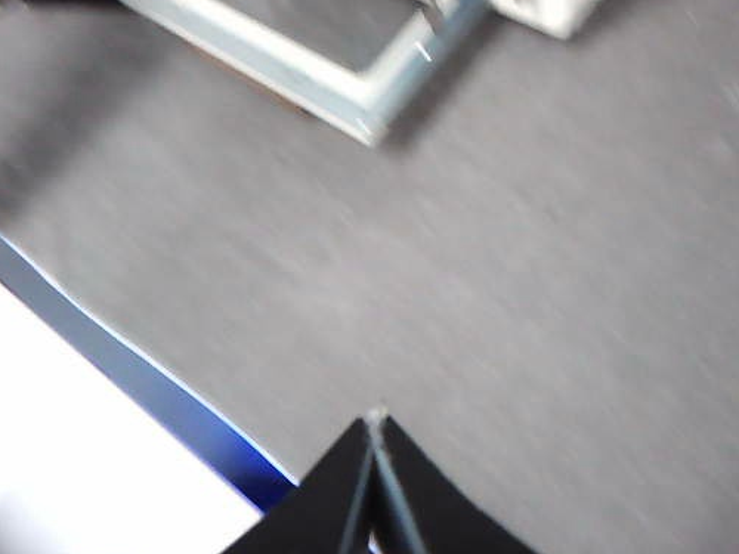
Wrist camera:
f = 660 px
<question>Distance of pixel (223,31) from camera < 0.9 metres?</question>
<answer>yes</answer>
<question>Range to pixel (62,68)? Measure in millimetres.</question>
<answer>628 millimetres</answer>
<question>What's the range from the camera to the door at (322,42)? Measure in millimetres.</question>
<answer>593 millimetres</answer>
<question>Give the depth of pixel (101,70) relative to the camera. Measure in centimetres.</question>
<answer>61.9 centimetres</answer>
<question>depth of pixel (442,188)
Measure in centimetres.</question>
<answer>51.2 centimetres</answer>
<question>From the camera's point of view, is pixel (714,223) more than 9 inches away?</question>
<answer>yes</answer>
